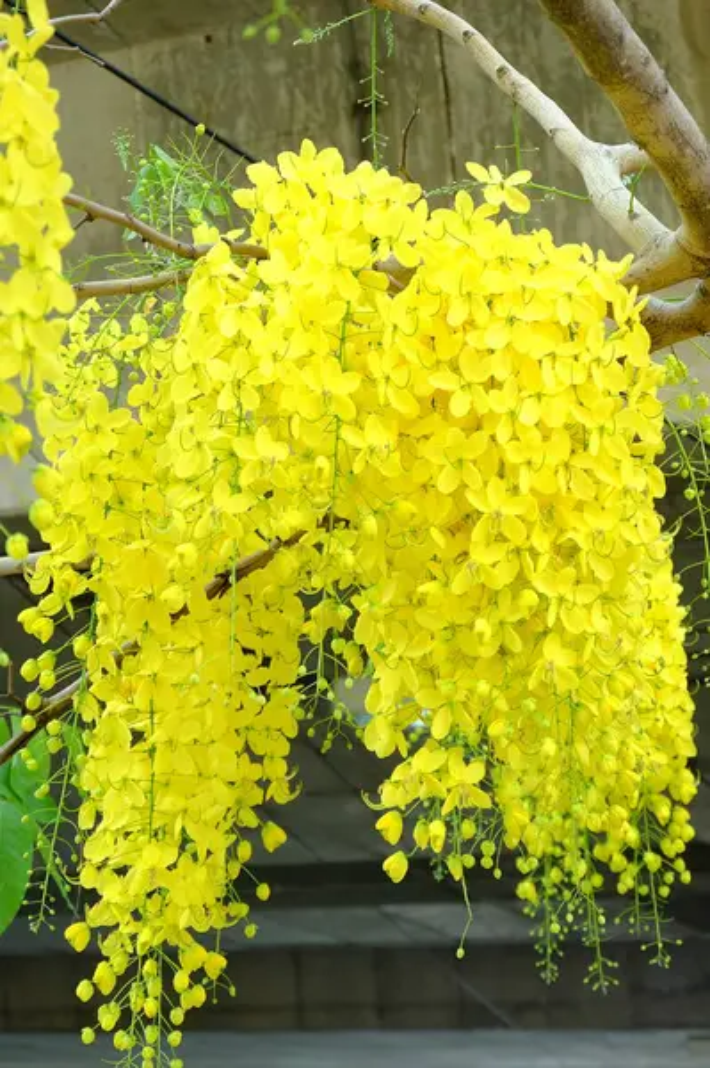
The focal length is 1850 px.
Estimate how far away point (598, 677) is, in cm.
140.9
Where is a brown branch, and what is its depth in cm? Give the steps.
Position in the image: (157, 234)
Opposite edges: (64, 202), (267, 258)
Size in pixels = √((267 - 64)² + (258 - 202)²) = 211 px
Actual size ≈ 17.0 cm
Depth = focal length · actual size / size in pixels = 1850 · 17.0 / 211 = 149.1 cm
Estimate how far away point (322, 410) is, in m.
1.332
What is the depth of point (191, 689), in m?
1.446
